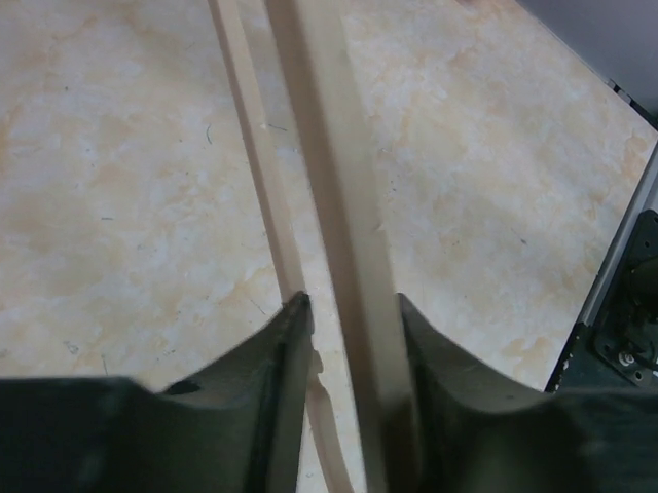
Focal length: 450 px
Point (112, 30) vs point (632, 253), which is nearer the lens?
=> Point (112, 30)
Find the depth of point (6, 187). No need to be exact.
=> Approximately 0.31 m
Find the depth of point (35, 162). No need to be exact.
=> Approximately 0.32 m
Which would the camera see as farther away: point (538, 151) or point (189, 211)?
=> Point (538, 151)
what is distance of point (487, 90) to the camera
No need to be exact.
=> Approximately 0.48 m
